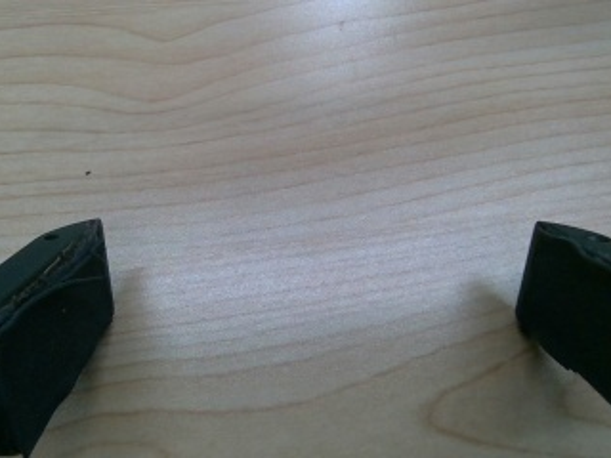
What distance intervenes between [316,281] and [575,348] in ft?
0.167

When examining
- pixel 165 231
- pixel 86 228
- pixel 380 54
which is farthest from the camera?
pixel 380 54

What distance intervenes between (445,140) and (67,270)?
99 millimetres

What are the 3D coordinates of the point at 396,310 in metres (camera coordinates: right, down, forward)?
(0.021, 0.019, 0.097)

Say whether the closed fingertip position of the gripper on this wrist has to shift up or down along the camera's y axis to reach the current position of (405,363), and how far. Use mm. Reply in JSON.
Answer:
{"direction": "down", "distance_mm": 23}

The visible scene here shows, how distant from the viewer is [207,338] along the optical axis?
3.59 inches

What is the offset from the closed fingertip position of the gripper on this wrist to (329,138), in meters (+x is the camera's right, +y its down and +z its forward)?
(0.006, -0.032, 0.003)

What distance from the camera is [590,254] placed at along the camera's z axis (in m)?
0.073

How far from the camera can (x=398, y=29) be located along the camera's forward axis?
13.5 centimetres

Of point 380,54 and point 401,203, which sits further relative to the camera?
point 380,54

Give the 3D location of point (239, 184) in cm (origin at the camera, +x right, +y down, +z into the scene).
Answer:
(-1.8, -1.2, 10.8)

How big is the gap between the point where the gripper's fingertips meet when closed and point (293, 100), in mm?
45

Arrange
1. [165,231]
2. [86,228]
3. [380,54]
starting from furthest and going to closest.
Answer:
[380,54] > [165,231] > [86,228]

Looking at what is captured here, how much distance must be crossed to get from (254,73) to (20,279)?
0.090 m

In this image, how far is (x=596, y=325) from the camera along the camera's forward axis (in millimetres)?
73

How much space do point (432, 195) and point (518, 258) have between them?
2.5 centimetres

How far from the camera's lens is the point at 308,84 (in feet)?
0.405

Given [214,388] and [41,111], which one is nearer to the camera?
[214,388]

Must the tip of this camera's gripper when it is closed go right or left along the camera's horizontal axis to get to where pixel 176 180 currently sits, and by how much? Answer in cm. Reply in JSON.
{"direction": "left", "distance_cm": 3.5}

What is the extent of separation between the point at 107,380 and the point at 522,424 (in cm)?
8.8

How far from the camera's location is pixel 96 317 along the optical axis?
0.249ft

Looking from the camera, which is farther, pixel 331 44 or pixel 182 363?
pixel 331 44

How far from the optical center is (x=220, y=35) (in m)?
0.130

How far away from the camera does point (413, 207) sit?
0.109 meters

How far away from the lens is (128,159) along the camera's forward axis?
109mm

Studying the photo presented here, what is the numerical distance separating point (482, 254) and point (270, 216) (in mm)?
53

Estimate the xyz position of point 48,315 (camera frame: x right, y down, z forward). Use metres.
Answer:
(-0.040, 0.014, 0.062)
